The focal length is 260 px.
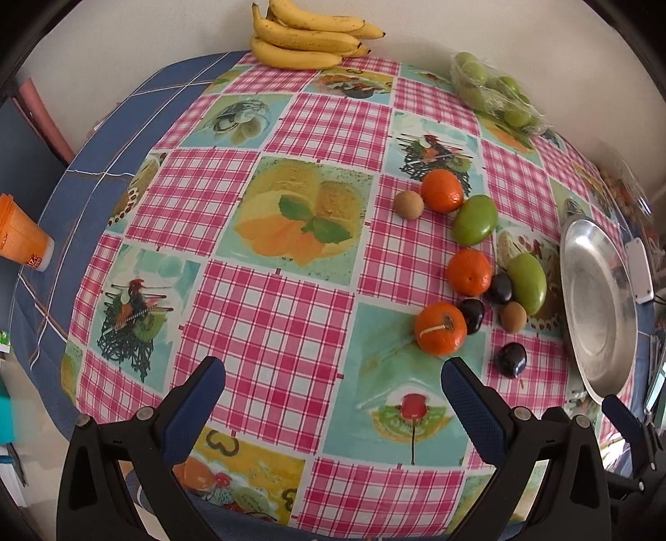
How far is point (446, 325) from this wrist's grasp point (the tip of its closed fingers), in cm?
7.7

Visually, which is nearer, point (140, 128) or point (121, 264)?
point (121, 264)

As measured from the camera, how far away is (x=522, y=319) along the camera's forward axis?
167 mm

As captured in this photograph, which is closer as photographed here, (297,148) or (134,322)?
(134,322)

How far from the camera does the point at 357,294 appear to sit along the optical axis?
0.190 metres

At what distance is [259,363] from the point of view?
17.0cm

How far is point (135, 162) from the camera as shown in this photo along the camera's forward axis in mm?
233

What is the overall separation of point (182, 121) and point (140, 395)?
34.0 cm

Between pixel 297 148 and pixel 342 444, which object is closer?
pixel 342 444

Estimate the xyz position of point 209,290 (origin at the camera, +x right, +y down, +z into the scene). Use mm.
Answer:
(-97, 3, 187)

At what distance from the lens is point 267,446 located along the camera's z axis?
152 millimetres

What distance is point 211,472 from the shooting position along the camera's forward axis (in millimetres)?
142

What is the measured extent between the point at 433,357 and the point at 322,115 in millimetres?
279

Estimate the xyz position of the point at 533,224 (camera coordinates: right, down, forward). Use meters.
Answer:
(0.232, -0.070, 0.220)

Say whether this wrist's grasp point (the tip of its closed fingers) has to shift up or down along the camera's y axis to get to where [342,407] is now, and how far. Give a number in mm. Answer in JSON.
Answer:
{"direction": "down", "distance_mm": 49}

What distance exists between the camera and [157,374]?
6.40 inches

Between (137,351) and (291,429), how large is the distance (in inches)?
5.71

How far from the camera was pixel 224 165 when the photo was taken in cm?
22.6

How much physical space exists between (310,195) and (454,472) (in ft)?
0.869

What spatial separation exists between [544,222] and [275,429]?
0.353 meters

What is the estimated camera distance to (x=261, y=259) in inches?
7.71

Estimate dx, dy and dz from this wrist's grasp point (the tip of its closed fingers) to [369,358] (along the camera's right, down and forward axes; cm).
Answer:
(2.6, 1.6, 4.4)

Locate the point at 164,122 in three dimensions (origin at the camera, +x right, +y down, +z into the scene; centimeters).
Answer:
(-24.7, -24.3, 25.8)

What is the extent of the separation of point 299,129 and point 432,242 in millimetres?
188

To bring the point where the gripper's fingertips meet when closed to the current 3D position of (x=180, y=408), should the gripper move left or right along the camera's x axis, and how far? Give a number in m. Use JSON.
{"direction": "left", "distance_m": 0.049}

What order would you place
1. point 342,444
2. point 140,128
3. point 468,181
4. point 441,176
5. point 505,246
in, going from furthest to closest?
point 140,128
point 468,181
point 505,246
point 441,176
point 342,444

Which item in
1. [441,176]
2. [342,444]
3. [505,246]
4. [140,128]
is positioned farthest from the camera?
[140,128]
